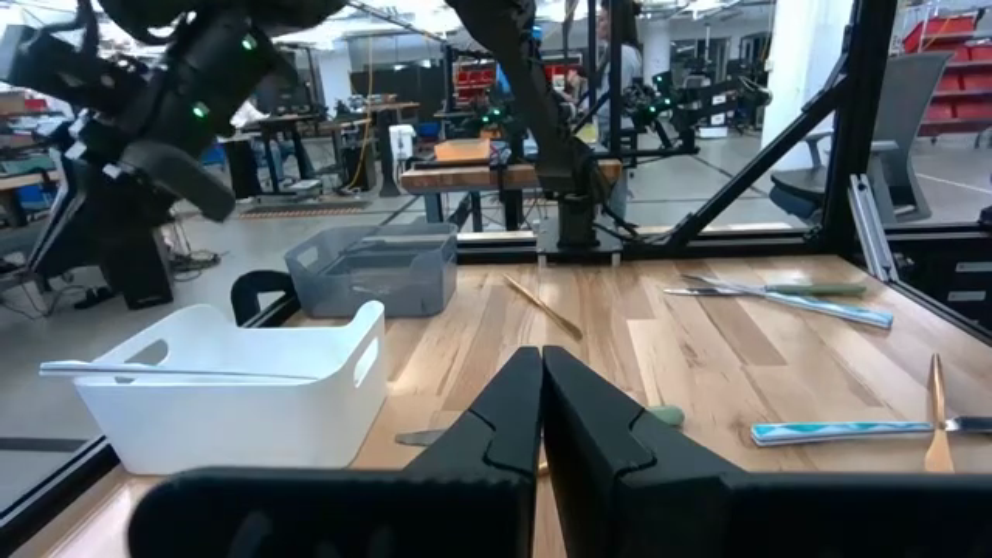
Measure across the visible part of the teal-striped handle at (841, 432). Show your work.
Physical size ≈ 12.2 cm
Endpoints: (752, 435), (932, 429)
Size in pixels = √((932 - 752)² + (435 - 429)²) = 180 px
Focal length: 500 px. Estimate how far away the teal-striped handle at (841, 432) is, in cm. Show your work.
Distance from the camera = focal length · physical size / size in pixels = 500 · 12.2 / 180 = 33.9 cm
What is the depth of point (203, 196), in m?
0.30
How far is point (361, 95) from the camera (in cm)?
430.9
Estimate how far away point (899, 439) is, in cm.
33.6
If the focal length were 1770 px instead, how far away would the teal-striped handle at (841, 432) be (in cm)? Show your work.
Distance from the camera = focal length · physical size / size in pixels = 1770 · 12.2 / 180 = 120.0 cm
